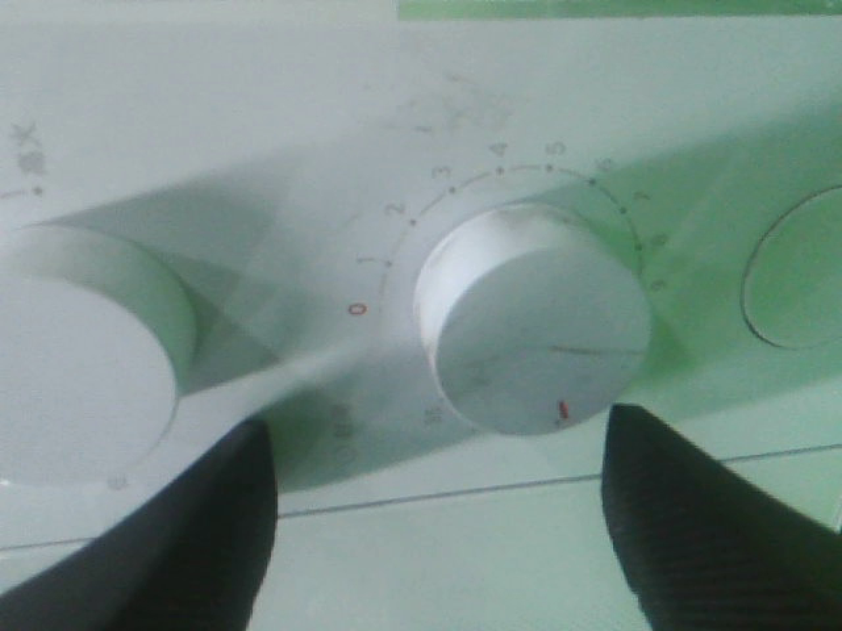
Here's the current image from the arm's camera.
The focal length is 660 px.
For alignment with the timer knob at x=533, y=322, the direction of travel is right.
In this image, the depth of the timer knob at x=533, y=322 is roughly 101 mm.
